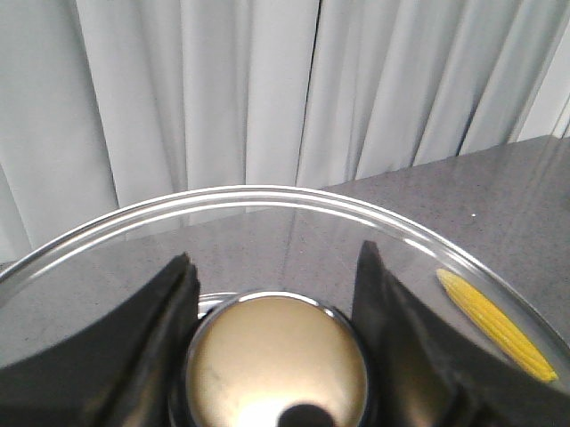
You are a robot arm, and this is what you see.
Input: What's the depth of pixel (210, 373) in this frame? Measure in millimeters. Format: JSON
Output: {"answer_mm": 90}
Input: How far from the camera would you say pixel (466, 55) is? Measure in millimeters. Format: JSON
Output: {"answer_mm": 741}
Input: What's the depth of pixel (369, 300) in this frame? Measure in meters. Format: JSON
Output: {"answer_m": 0.113}
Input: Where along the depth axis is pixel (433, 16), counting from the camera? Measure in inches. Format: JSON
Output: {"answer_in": 26.0}
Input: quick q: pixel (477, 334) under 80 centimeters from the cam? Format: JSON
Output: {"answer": true}
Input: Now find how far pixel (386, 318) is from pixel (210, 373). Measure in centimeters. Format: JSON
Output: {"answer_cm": 4.1}
